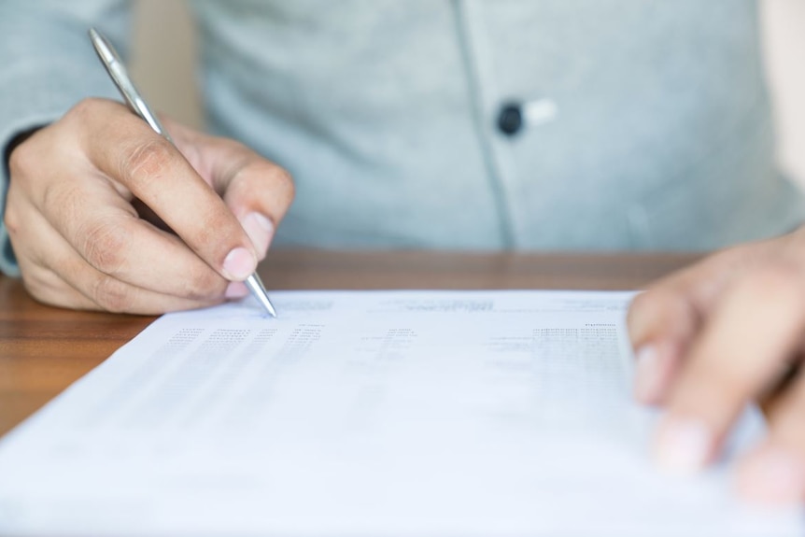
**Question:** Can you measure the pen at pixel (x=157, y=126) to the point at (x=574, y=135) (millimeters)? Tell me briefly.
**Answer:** roughly 231 mm

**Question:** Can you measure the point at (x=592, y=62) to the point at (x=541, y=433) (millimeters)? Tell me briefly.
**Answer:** roughly 306 mm

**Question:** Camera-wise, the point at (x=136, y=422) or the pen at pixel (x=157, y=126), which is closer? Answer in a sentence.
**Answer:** The point at (x=136, y=422) is closest.

